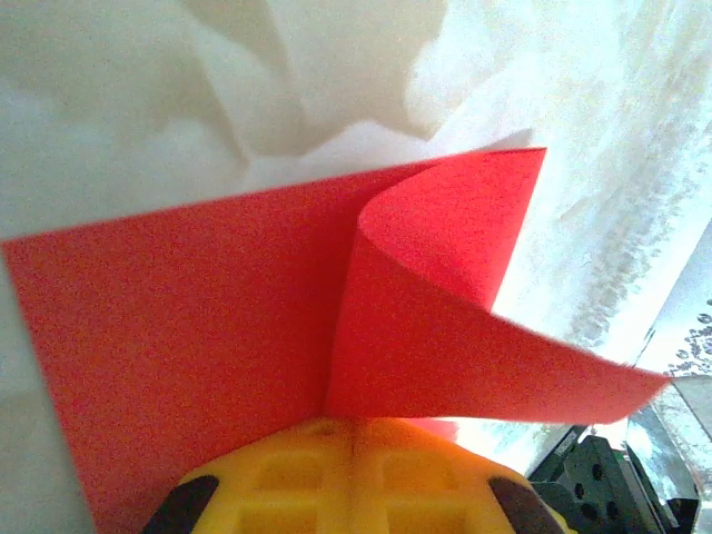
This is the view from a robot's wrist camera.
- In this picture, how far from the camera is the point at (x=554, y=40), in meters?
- Estimated at 0.086 m.
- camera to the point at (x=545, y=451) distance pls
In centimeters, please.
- 36.9 cm from the camera.
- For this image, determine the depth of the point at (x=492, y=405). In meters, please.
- Looks like 0.063 m.
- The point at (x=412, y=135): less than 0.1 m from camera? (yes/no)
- yes
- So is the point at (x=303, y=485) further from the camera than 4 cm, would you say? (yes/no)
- yes
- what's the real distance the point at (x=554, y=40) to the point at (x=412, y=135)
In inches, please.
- It comes to 1.7 in.
